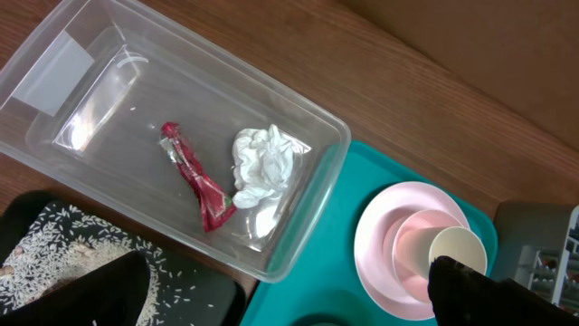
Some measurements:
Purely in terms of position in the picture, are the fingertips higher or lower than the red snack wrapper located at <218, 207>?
lower
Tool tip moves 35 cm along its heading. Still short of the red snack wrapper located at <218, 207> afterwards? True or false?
false
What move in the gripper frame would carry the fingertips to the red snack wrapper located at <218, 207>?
left by 87 mm, down by 133 mm and forward by 227 mm
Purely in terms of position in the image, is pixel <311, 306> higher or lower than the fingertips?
lower
